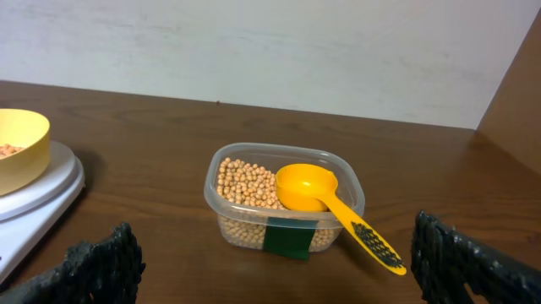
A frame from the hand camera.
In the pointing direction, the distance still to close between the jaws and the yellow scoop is 183 mm.
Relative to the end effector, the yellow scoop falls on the right.
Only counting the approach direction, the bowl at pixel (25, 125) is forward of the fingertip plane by 217 mm.
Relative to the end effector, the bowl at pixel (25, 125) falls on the left.
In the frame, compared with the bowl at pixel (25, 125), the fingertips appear lower.
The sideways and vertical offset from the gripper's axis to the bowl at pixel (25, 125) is 275 mm to the left and 30 mm down.
